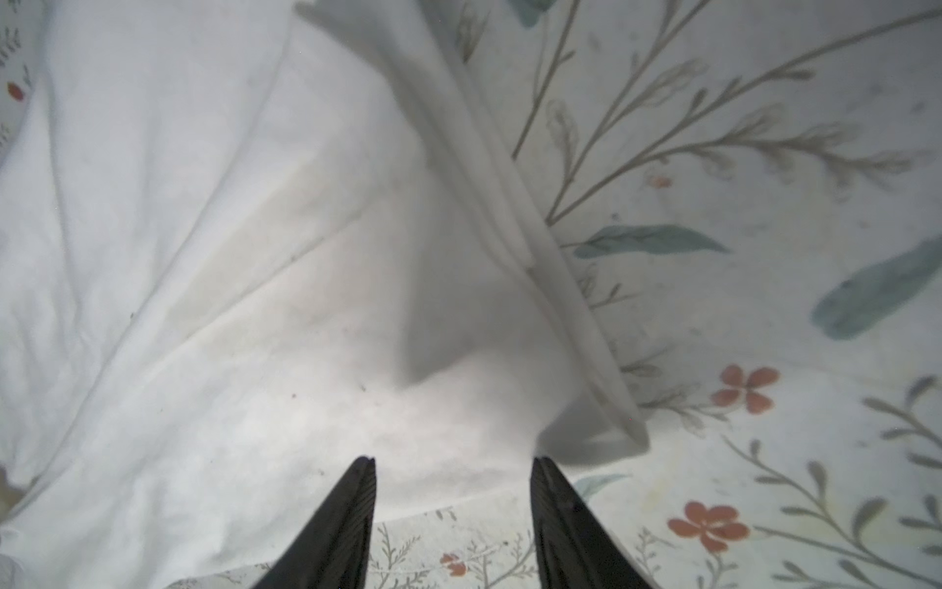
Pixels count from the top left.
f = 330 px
If you ran np.fliplr on the photo, which side would the cloth seen at x=286, y=281 appear on, right or left?

right

Which direction in the picture, left or right, would the floral worktop covering seen at x=724, y=136 travel if it were pushed directly toward the gripper?

left

Suppose a robot drags the floral worktop covering seen at x=724, y=136 a little to the left. Relative to the image, is that toward the centre or away from the centre?

toward the centre

